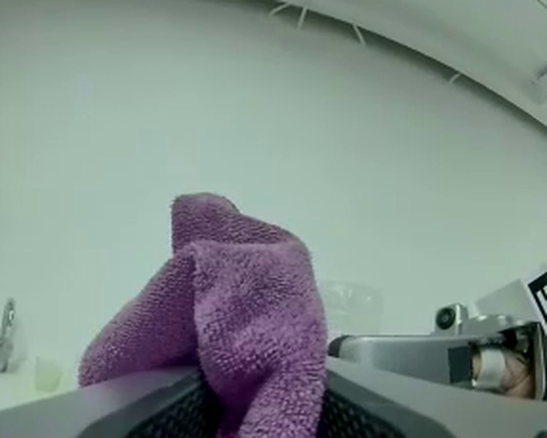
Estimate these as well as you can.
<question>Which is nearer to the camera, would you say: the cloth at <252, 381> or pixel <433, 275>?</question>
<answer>cloth at <252, 381></answer>
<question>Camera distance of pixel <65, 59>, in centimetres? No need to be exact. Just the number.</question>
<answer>109</answer>
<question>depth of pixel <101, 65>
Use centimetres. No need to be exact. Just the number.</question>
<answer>112</answer>
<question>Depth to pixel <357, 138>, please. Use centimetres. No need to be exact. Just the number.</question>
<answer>132</answer>
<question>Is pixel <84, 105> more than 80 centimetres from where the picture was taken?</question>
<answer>Yes.</answer>
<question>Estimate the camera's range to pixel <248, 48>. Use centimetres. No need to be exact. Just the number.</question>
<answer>133</answer>
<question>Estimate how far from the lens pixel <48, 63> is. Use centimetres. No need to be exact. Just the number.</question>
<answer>106</answer>
